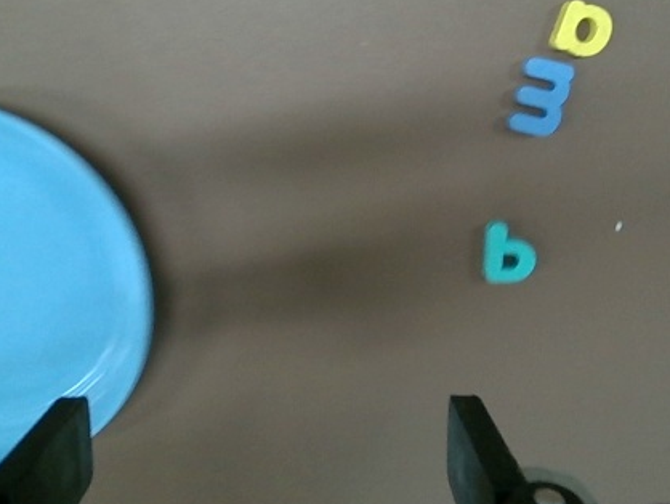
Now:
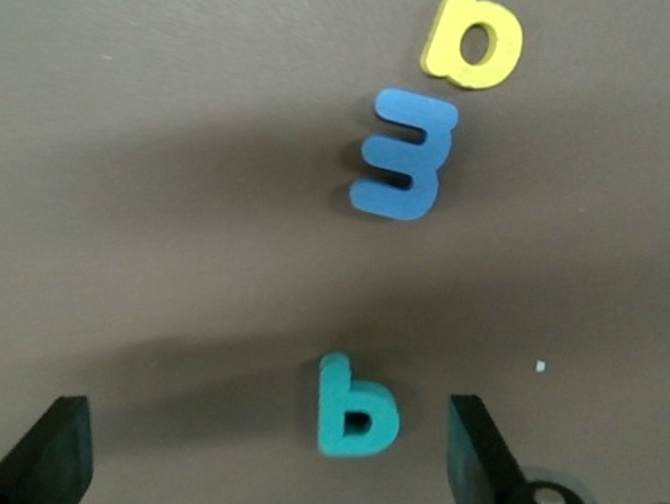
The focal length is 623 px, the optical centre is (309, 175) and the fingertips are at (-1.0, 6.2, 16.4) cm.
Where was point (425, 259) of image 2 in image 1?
[552, 160]
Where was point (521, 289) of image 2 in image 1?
[608, 178]
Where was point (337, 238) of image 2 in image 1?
[499, 148]
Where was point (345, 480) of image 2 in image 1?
[503, 297]
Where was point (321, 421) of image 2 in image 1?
[486, 262]
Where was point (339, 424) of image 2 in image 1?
[498, 263]
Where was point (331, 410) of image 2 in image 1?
[493, 255]
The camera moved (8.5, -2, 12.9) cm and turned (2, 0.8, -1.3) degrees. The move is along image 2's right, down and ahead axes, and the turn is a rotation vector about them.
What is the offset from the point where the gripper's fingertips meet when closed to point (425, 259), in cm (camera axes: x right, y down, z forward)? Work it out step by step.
Same point in image 1: (552, 160)
Lens distortion: small
Without the rotation = (552, 160) rotated by (-2, -0.8, 1.3) degrees = (542, 187)
Shift in x = 542 - 425 = 117 px
Pixels from centre = 542 - 309 = 233 px
Depth = (focal length * move right - pixels from centre * move ahead) / shift = (623 * 8.5 - 233 * 12.9) / 117 = (5295.5 - 3005.7) / 117 = 2289.8 / 117 = 19.6 cm
Right of the camera = (x - centre x) * depth / focal length = (425 - 309) * 19.6 / 623 = 3.6 cm
Down from the camera = (y - centre y) * depth / focal length = (259 - 175) * 19.6 / 623 = 2.6 cm
Offset = (right, down, depth) - fingertips = (3.6, 2.6, 19.6) - (-1.0, 6.2, 16.4) = (4.6, -3.6, 3.2) cm
Between the fingers? no
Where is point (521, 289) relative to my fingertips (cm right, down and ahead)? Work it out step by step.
Same point in image 1: (608, 178)
Lens distortion: small
Without the rotation = (608, 178) rotated by (-2, -0.8, 1.3) degrees = (597, 206)
Shift in y = 206 - 289 = -83 px
Pixels from centre = 206 - 175 = 31 px
Depth = (focal length * move down - pixels from centre * move ahead) / shift = (623 * (-2) - 31 * 12.9) / (-83) = (-1246 - 399.9) / (-83) = -1645.9 / (-83) = 19.8 cm
Right of the camera = (x - centre x) * depth / focal length = (521 - 309) * 19.8 / 623 = 6.7 cm
Down from the camera = (y - centre y) * depth / focal length = (289 - 175) * 19.8 / 623 = 3.6 cm
Offset = (right, down, depth) - fingertips = (6.7, 3.6, 19.8) - (-1.0, 6.2, 16.4) = (7.7, -2.6, 3.4) cm
Between the fingers? no
